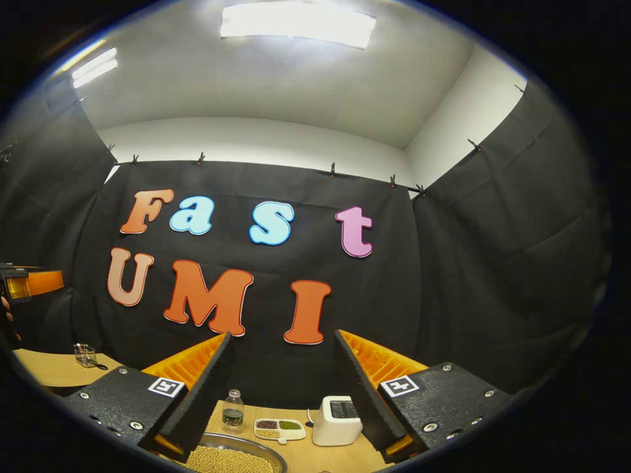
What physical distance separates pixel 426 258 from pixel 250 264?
3.070ft

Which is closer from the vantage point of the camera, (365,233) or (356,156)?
(365,233)

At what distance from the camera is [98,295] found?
0.60 meters

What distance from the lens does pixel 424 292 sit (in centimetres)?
101.3

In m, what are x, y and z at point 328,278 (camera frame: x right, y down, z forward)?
(0.060, 0.209, 0.940)

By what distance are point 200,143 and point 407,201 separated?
6.779 ft

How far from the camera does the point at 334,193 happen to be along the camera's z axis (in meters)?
1.19

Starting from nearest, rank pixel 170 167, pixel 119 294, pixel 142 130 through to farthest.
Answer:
pixel 119 294
pixel 170 167
pixel 142 130

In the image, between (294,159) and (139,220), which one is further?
(294,159)

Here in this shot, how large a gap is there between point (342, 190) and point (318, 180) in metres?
0.15

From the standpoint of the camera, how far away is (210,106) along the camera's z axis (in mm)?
1941

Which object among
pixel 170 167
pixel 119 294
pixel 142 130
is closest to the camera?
pixel 119 294

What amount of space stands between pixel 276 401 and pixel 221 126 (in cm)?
285.7

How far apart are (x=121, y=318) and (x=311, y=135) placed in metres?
2.63

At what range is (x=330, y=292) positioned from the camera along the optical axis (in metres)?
0.91

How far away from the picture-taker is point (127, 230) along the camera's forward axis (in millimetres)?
792

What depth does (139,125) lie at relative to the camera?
1674mm

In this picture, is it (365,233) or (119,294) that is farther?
(365,233)

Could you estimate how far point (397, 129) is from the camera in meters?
2.33

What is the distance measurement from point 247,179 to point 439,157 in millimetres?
1995

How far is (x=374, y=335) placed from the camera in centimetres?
85.6

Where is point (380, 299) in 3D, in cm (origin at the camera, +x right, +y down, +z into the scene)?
(31.6, 32.0, 94.5)

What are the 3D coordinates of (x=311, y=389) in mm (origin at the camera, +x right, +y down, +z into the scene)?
(20, 716, 686)
